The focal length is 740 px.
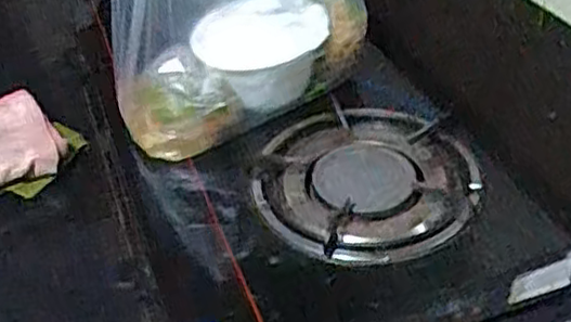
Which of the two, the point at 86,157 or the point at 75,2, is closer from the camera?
the point at 86,157

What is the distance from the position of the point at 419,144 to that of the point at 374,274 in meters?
0.15

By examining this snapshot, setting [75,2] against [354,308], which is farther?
[75,2]

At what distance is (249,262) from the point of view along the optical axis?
0.89 meters

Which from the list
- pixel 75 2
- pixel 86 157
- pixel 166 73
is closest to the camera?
pixel 166 73

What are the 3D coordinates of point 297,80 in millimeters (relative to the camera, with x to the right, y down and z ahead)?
(12, -80, 734)

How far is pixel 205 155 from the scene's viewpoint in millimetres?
748

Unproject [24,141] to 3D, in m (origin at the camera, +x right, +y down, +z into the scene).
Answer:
(-0.320, -0.024, 0.888)

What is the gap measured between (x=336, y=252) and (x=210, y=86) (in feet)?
0.67

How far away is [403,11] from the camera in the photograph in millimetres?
845

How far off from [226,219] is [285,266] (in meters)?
0.13

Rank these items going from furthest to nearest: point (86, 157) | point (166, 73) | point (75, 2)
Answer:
point (75, 2), point (86, 157), point (166, 73)

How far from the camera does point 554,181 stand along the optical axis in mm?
705

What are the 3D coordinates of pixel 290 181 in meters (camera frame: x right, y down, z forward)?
(0.005, 0.019, 0.682)

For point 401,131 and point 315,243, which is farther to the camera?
point 401,131

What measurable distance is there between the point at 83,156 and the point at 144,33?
0.750 feet

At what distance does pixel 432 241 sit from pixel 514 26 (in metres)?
0.24

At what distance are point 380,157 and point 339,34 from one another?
0.13 meters

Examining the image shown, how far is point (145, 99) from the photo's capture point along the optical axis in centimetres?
71.2

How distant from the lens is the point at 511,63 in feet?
2.34

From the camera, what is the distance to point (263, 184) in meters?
0.67

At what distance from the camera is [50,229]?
0.87 metres

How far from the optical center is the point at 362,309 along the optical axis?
23.49 inches
